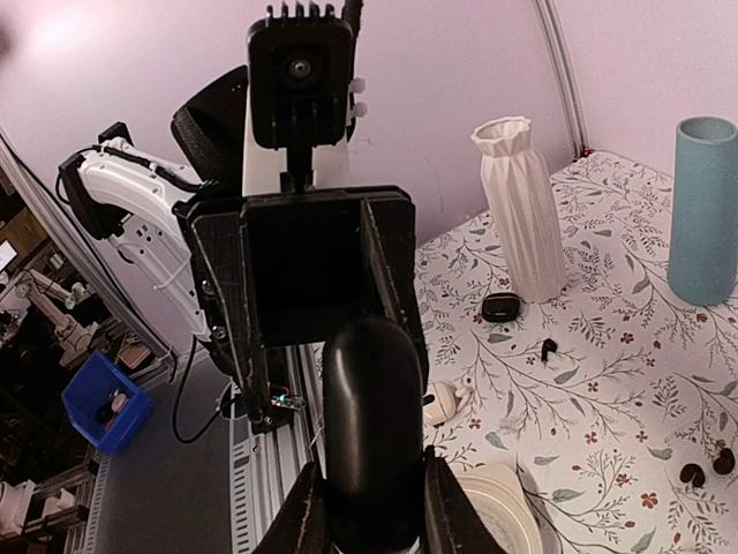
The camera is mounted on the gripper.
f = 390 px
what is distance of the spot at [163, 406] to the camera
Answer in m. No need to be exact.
0.68 m.
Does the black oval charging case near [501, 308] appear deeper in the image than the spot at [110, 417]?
Nope.
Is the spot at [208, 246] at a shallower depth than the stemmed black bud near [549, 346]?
Yep.
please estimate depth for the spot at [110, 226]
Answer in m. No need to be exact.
0.39 m.
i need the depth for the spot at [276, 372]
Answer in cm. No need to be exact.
61 cm.
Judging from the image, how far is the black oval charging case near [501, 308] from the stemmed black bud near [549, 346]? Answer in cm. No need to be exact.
9 cm.
